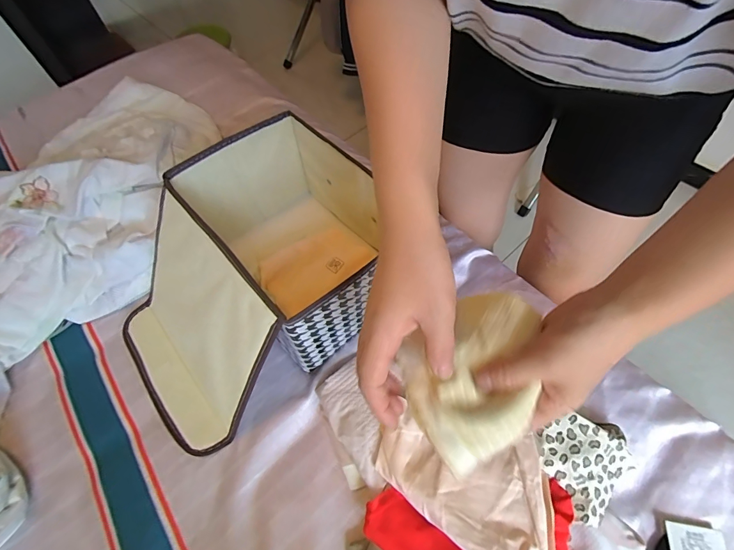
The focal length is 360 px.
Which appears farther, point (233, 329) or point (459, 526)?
point (233, 329)

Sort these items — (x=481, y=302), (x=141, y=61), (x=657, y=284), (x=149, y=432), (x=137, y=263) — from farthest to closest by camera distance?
(x=141, y=61) > (x=137, y=263) > (x=149, y=432) > (x=481, y=302) > (x=657, y=284)

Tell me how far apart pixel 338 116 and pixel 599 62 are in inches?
62.18

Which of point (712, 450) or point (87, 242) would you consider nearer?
point (712, 450)

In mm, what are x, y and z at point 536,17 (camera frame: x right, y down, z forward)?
(111, -169, 239)

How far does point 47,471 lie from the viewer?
44.3cm

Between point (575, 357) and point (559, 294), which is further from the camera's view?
point (559, 294)

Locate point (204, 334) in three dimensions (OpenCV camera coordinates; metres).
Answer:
(-0.190, 0.070, 0.425)

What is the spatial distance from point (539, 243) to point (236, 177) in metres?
0.468

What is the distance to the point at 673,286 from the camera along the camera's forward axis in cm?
24.6

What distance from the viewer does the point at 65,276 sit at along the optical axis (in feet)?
1.683

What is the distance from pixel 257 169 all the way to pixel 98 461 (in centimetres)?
41.4

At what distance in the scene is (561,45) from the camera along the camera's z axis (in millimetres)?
254

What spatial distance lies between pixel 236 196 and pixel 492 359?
41.2 centimetres

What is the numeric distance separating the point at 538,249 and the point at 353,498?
44.5cm

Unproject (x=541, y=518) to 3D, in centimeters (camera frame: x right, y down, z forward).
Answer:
(15.7, 21.8, 32.6)

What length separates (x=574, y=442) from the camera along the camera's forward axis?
0.369 meters

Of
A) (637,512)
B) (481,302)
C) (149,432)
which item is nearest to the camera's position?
(481,302)

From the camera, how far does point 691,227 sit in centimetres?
25.1

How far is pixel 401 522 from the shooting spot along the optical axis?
35.2cm

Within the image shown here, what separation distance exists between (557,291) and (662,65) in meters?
0.364

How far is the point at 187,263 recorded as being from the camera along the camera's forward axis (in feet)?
1.401

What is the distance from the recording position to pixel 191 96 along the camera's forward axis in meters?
0.779
